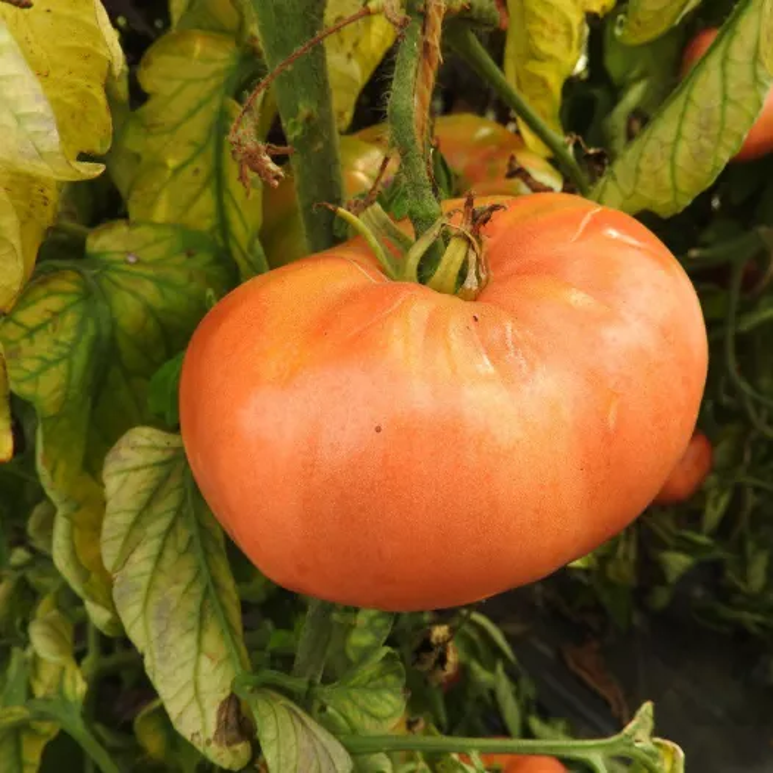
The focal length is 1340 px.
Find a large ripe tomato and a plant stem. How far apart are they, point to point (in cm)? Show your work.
Large ripe tomato: pixel (446, 410), depth ≈ 24.1 cm
Plant stem: pixel (515, 100), depth ≈ 33.2 cm
Offset across the image ≈ 7.8 cm
Depth offset = 33.2 - 24.1 = 9.1 cm
Total distance = sqrt(offset across the image^2 + depth offset^2) = sqrt(7.8^2 + 9.1^2) = 12.0 cm
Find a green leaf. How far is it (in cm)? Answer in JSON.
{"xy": [193, 146], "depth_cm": 31.3}
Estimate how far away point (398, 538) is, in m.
0.24
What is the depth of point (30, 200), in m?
0.26
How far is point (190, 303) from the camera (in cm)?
31.3
